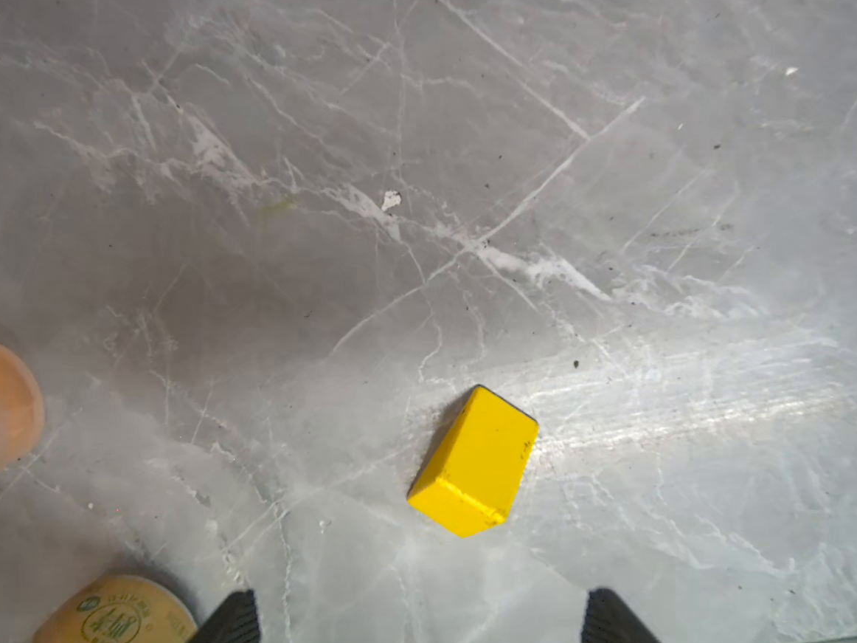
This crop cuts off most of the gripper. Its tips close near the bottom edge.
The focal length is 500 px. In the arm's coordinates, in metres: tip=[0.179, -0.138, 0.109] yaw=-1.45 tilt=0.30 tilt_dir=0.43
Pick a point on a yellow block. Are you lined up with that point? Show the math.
Yellow block: at (466, 485)
Spot straight below the gripper: (440, 441)
Gap right in the image ≈ 0.010 m
Gap up in the image ≈ -0.010 m
Image right, in the arm's axes = (cos(yaw), sin(yaw)) = (cos(-1.45), sin(-1.45)) = (0.121, -0.993)
Image up, in the arm's axes = (-sin(yaw), cos(yaw)) = (0.993, 0.121)
Move = gap right * image right + gap up * image up = 0.010 * (0.121, -0.993) + (-0.010) * (0.993, 0.121) = (-0.009, -0.011) m
New position = tip + move = (0.179, -0.138) + (-0.009, -0.011) = (0.170, -0.149) m
Distance to move = sqrt((-0.009)^2 + (-0.011)^2) = 0.014 m
Lined up (within 0.02 m)? 0.014 < 0.02, so yes
